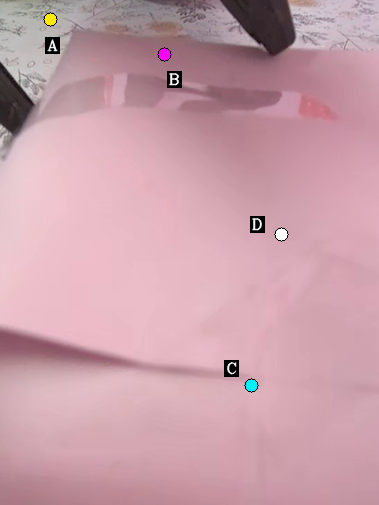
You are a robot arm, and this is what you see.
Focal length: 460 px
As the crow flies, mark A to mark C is 42.6cm.
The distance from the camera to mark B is 12.2cm.
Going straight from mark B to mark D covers 7.9cm.
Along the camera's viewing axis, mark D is 6.4cm out.
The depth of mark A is 39.4cm.
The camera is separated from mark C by 4.9cm.
